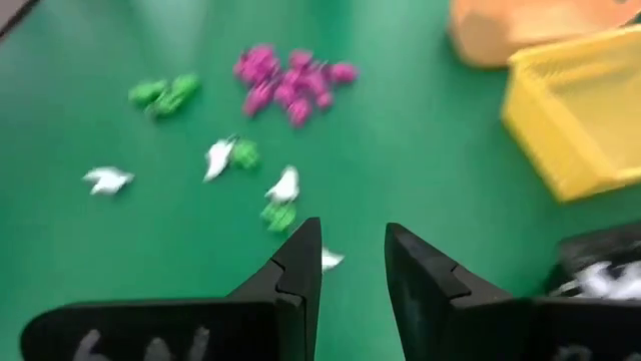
farther one between point (202, 48) and point (625, 312) = Point (202, 48)
farther one between point (243, 56) and point (411, 159) = Point (243, 56)
farther one between point (184, 82) and point (138, 21) = Point (138, 21)
point (336, 26) depth = 35.6 cm
Distance (point (243, 56), point (336, 26)) = 10.8 cm
